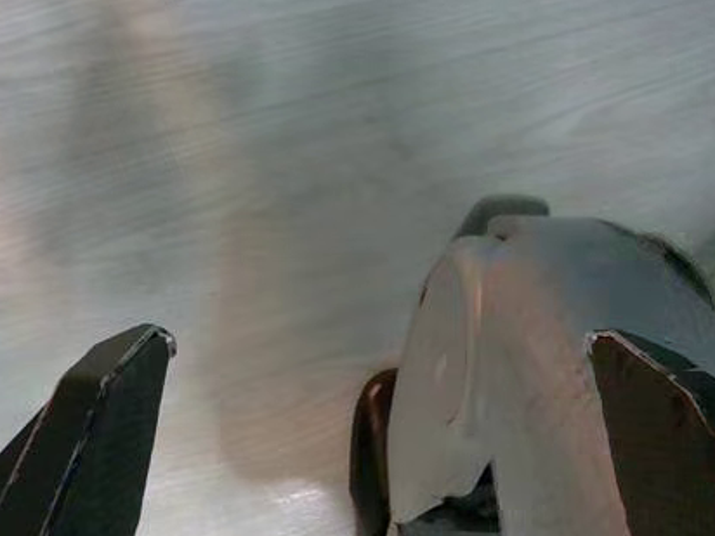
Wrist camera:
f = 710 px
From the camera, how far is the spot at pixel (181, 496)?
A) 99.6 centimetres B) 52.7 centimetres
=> B
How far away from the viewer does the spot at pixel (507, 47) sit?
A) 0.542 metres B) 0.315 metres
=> A
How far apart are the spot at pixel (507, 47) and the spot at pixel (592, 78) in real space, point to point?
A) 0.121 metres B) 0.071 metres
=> B
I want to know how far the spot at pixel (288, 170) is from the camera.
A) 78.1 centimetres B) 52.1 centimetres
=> B
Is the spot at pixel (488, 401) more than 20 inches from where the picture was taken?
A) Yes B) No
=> B
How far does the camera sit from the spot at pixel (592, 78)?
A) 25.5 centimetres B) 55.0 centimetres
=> B
